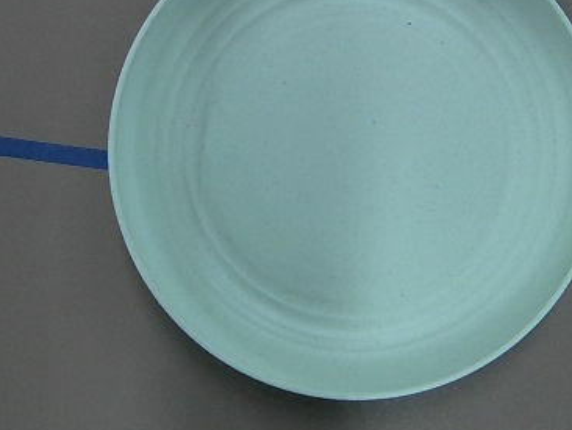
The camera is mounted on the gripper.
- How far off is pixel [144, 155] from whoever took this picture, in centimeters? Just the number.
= 34.9
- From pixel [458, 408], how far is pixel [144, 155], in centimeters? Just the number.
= 19.7
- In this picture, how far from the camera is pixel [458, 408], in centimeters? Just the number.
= 36.2
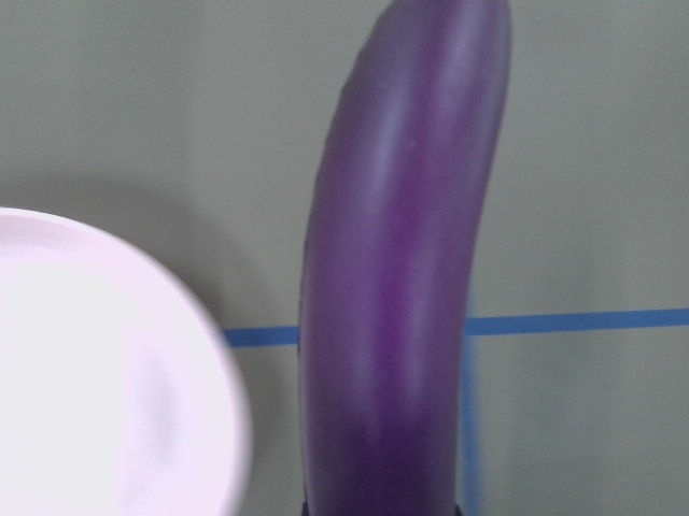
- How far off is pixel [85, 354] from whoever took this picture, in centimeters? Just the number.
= 23.4
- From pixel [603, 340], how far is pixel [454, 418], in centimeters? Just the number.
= 17.9
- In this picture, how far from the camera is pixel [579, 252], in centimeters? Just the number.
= 24.4
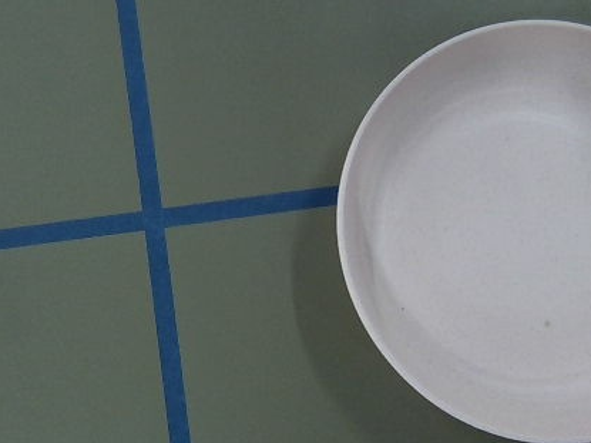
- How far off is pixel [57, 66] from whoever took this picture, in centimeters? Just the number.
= 33.6
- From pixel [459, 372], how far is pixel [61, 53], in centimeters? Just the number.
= 25.6
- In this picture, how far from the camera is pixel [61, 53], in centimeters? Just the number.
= 33.7
